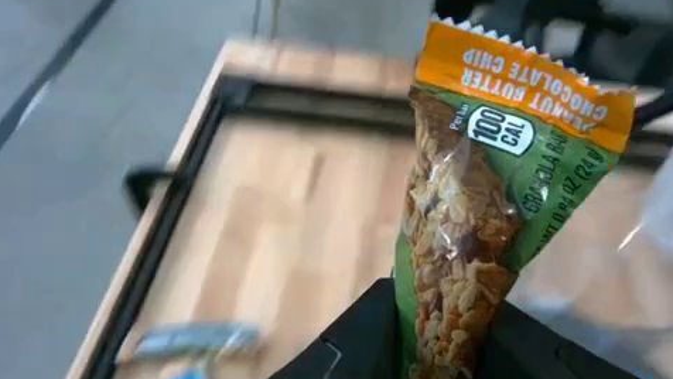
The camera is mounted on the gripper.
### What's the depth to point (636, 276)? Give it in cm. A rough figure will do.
About 51 centimetres.

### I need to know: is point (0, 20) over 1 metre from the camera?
Yep.

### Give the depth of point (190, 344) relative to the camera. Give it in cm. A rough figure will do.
About 44 centimetres.

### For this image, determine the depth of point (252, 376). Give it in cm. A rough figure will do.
About 44 centimetres.

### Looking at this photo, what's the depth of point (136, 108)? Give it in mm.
About 1909 millimetres.

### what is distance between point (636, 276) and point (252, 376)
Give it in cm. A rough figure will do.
About 46 centimetres.

